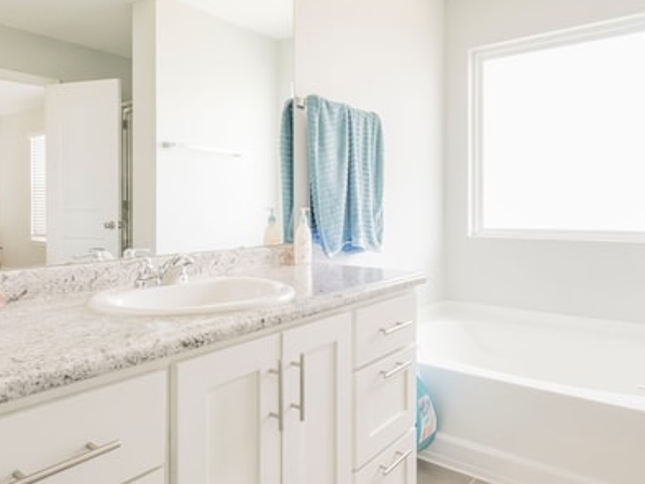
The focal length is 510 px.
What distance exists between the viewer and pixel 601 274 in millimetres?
2685

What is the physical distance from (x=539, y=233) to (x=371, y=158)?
1177mm

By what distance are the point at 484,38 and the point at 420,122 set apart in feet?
2.16

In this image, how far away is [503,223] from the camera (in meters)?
3.11

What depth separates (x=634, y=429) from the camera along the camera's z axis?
172cm

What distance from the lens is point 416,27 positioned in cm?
295

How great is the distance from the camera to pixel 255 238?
196cm

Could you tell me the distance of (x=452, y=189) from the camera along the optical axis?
127 inches

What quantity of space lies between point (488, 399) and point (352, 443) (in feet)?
3.05

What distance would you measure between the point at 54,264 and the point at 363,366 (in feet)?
2.82

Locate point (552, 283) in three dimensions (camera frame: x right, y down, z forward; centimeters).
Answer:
(131, 24, 284)

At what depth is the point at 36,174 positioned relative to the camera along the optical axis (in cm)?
134

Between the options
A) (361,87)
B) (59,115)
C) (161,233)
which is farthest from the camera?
(361,87)

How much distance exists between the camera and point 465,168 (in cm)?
318

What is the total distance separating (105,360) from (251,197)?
122cm

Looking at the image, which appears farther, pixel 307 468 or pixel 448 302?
pixel 448 302

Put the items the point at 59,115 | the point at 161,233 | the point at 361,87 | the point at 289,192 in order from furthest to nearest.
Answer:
the point at 361,87 → the point at 289,192 → the point at 161,233 → the point at 59,115

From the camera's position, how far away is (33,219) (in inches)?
52.7

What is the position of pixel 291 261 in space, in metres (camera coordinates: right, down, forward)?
(-0.12, 0.08, 2.06)

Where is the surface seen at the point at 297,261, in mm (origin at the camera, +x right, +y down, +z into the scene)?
(-94, 81, 2018)

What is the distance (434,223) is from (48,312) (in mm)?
2403

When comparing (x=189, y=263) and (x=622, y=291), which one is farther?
(x=622, y=291)

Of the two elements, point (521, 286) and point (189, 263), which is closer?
point (189, 263)
